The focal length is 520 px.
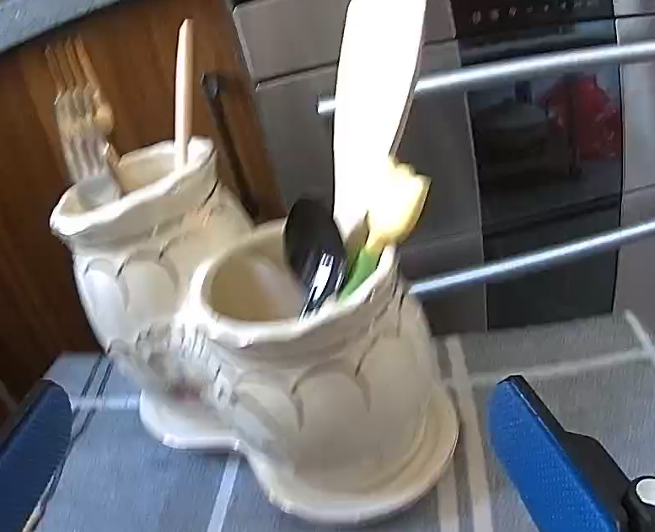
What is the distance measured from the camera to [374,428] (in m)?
0.183

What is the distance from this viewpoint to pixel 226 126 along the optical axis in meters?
0.462

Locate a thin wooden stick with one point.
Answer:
[182, 95]

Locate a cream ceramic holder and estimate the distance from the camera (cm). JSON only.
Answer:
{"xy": [324, 365], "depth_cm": 17.0}

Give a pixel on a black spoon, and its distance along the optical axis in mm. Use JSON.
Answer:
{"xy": [315, 247], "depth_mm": 188}

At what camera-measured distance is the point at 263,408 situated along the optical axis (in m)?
0.177

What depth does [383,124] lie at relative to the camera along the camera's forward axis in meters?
0.185

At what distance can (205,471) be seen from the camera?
0.857 ft

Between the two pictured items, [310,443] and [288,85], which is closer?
[310,443]

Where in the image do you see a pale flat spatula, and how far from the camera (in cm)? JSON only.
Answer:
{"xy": [378, 87], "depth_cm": 18.8}

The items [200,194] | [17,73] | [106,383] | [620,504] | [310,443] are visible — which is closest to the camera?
[620,504]

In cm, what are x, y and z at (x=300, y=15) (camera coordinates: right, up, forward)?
(-2.1, 22.6, 43.1)

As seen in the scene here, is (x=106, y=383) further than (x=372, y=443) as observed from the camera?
Yes

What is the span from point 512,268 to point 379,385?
15.83 inches

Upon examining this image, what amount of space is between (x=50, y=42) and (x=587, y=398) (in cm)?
52.1

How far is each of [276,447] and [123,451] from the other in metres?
0.149

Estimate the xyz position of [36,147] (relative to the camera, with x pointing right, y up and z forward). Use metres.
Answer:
(-0.299, 0.121, 0.467)

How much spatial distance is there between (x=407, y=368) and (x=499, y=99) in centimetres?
39.0

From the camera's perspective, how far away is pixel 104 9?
0.407 m

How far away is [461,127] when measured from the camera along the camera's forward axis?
1.632ft

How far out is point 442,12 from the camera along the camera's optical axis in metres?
0.439
